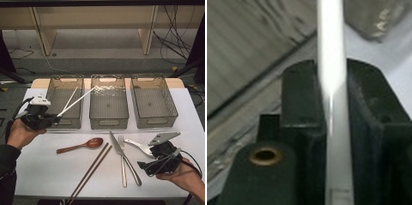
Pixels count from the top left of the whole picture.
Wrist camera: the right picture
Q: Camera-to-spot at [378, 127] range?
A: about 7.8 cm
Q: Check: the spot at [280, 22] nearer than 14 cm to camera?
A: no
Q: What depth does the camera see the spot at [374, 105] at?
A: about 8.5 cm
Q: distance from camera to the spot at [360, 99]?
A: about 9.0 cm
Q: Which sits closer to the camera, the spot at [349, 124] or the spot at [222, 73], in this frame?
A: the spot at [349, 124]
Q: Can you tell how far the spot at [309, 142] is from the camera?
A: about 7.9 cm
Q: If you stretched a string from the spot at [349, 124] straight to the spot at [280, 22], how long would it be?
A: about 17.1 cm
